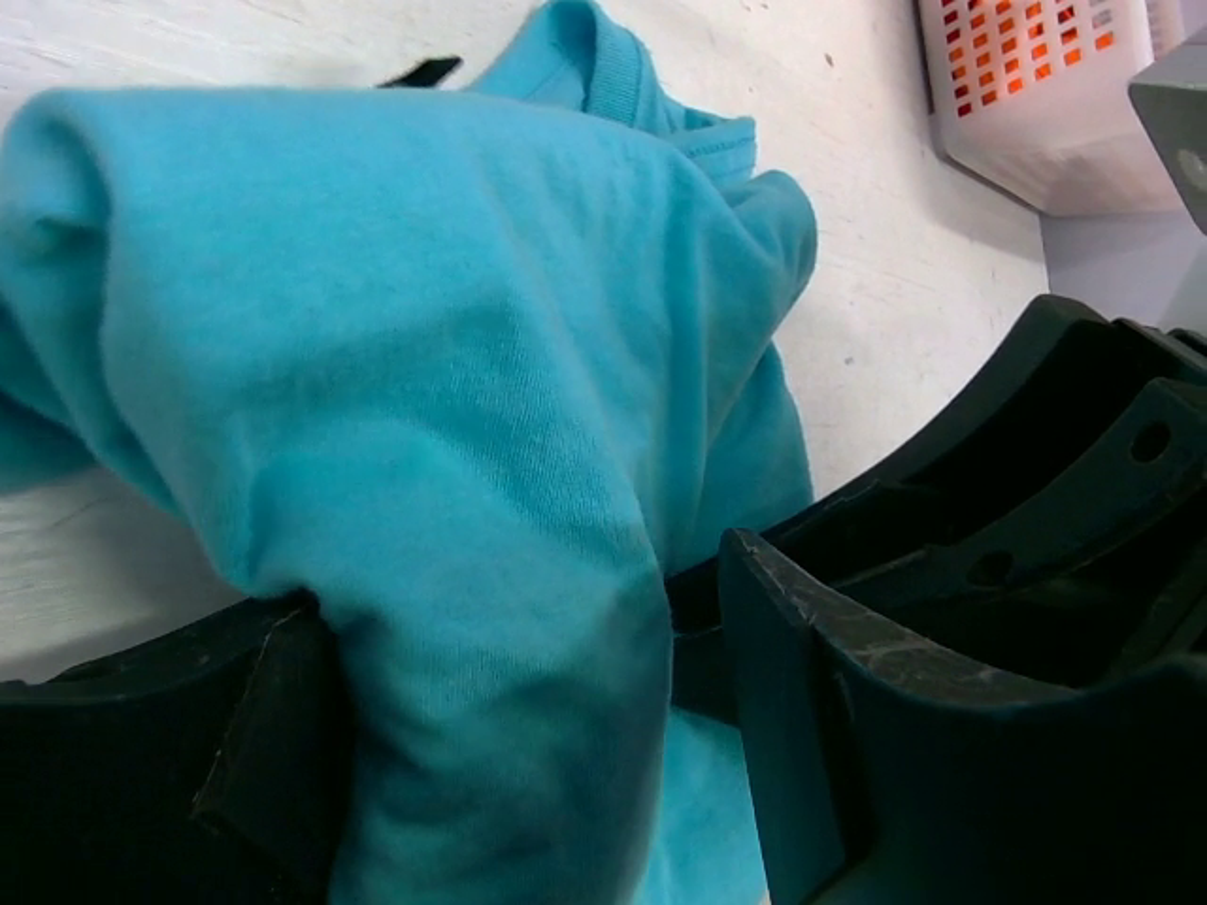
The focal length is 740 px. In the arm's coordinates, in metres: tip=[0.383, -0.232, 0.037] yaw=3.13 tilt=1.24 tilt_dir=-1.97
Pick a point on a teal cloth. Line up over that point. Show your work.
Teal cloth: at (429, 347)
Where the gripper would land: (562, 542)
Error right in the image ~ -0.047 m
Error up in the image ~ 0.024 m
Image right, in the arm's axes = (cos(yaw), sin(yaw)) = (cos(3.13), sin(3.13)) = (-1.000, 0.012)
Image up, in the arm's axes = (-sin(yaw), cos(yaw)) = (-0.012, -1.000)
Move = error right * image right + error up * image up = -0.047 * (-1.000, 0.012) + 0.024 * (-0.012, -1.000) = (0.047, -0.025) m
New position = tip + move = (0.383, -0.232) + (0.047, -0.025) = (0.430, -0.257) m
Length of the move = sqrt(0.047**2 + (-0.025)**2) = 0.053 m
Already lined up (within 0.02 m)? 0.053 >= 0.02, so no
